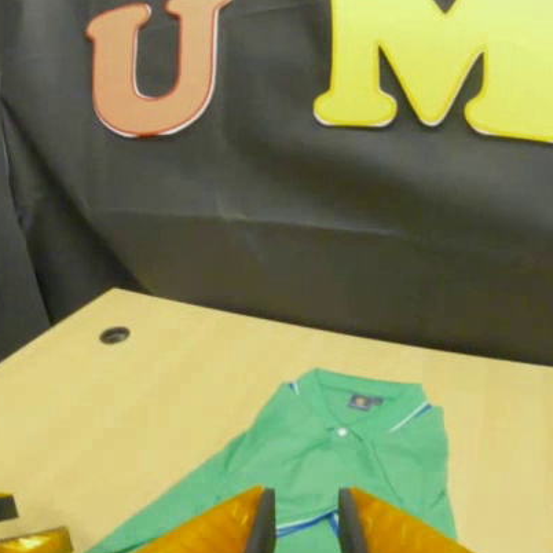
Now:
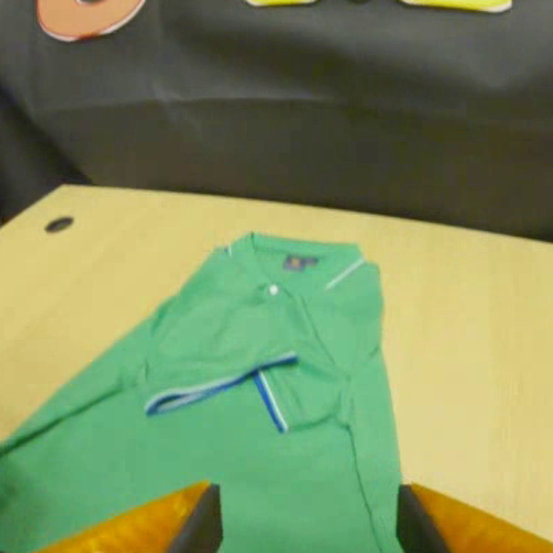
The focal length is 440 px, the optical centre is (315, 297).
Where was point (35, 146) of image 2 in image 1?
[86, 242]
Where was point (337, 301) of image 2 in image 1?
[404, 445]
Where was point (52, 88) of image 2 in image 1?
[108, 186]
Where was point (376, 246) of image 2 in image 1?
[437, 385]
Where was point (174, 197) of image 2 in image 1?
[231, 314]
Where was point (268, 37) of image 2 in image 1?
[337, 162]
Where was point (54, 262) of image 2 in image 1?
[113, 375]
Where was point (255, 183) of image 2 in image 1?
[315, 308]
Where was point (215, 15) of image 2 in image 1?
[282, 130]
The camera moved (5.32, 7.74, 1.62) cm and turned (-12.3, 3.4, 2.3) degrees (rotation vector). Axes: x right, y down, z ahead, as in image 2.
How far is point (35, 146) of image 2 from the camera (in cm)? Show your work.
In image 1: (86, 242)
Lens distortion: too large to triangulate
Estimated depth ≈ 73.3 cm
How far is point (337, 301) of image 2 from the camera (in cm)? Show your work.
In image 1: (404, 445)
Lens distortion: too large to triangulate
Estimated depth ≈ 48.7 cm
